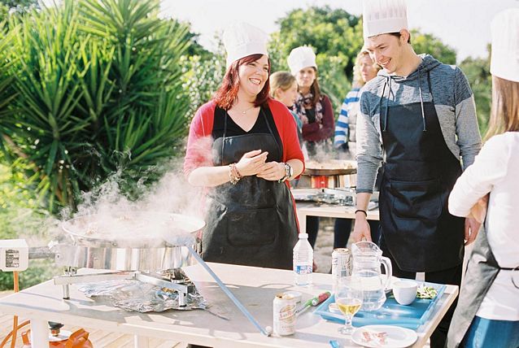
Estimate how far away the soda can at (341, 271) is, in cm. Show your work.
Edges: (335, 249), (335, 295)
Physical span ≈ 18.8 cm
Span in the image = 295 − 249 = 46 px
Focal length ≈ 610 px
Depth = focal length × physical span / span in the image = 610 × 18.8 / 46 = 249.3 cm
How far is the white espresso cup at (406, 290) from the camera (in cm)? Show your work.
Edges: (392, 290), (417, 290)
Physical span ≈ 9.5 cm
Span in the image = 417 − 392 = 25 px
Depth = focal length × physical span / span in the image = 610 × 9.5 / 25 = 231.8 cm
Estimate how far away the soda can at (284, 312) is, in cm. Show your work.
Edges: (283, 293), (283, 336)
Physical span ≈ 14.2 cm
Span in the image = 336 − 293 = 43 px
Depth = focal length × physical span / span in the image = 610 × 14.2 / 43 = 201.4 cm
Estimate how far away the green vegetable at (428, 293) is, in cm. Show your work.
Edges: (416, 292), (437, 292)
Physical span ≈ 8.0 cm
Span in the image = 437 − 416 = 21 px
Depth = focal length × physical span / span in the image = 610 × 8.0 / 21 = 232.4 cm
